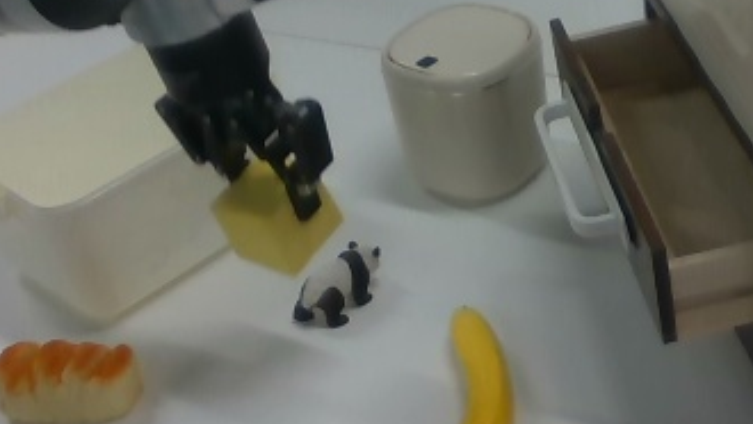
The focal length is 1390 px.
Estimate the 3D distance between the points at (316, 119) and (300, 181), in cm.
5.8
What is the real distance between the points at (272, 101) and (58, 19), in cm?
19.7
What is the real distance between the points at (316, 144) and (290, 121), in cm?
3.2
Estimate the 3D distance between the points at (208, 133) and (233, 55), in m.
0.088
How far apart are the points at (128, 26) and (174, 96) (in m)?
0.063
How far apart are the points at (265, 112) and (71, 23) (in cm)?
18.2
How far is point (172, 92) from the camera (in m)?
0.937
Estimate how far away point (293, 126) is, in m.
0.935
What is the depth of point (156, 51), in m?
0.920
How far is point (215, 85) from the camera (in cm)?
92.3
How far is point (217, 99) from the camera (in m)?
0.929
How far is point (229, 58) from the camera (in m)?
0.918
